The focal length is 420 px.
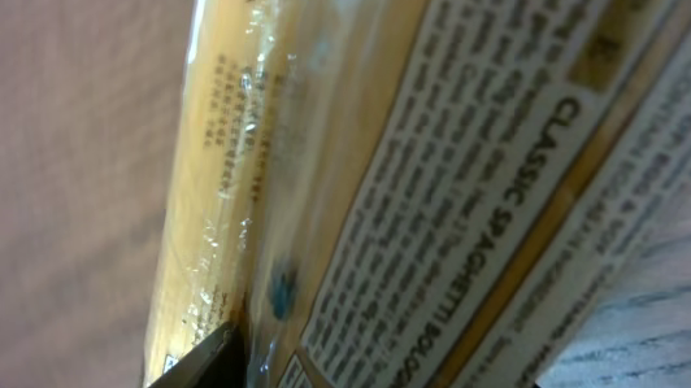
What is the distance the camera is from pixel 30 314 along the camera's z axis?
15.0cm

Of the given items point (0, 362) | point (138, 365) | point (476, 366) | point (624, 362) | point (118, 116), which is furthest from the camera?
point (0, 362)

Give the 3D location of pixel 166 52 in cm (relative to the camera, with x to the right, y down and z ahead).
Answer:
(-4.2, -3.4, 9.9)

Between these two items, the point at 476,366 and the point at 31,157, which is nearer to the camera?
the point at 476,366

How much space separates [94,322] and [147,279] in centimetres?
3.4

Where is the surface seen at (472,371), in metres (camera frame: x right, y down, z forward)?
(0.018, 0.026, 0.061)

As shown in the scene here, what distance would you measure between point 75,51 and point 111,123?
0.020 metres

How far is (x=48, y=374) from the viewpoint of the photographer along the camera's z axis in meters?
0.158

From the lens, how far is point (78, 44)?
0.106 metres

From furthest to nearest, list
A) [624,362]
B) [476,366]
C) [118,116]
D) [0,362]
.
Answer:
[0,362], [118,116], [624,362], [476,366]

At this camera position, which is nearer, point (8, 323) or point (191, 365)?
point (191, 365)

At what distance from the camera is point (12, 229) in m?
0.137

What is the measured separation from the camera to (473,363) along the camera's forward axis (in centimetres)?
6.0

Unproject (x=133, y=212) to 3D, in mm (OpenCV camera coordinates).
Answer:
(-60, 5, 118)

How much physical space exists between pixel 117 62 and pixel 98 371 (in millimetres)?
109

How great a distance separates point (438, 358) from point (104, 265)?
11.1 centimetres

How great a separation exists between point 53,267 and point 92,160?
0.047 metres

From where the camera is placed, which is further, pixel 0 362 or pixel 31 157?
pixel 0 362

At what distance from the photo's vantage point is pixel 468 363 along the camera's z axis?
0.060m

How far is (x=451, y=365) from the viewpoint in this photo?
0.061 m

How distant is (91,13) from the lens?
102mm

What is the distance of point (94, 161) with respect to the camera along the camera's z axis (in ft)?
0.383

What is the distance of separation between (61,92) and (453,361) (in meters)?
0.118
